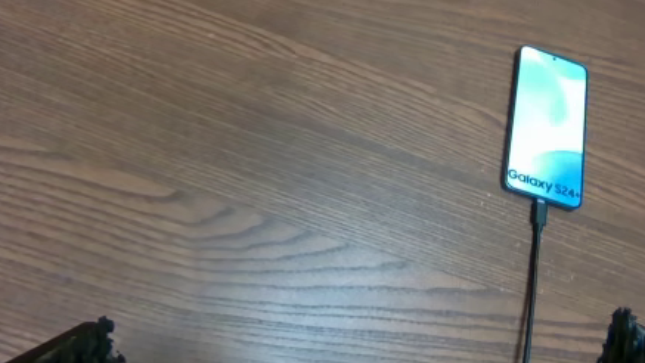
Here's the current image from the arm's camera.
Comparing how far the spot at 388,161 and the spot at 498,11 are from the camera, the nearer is the spot at 388,161.
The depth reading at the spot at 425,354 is 353 millimeters.
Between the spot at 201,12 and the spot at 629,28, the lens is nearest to the spot at 201,12.
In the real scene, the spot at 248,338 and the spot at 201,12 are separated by 272 millimeters, point to point.
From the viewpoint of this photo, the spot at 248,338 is 335 millimeters away.
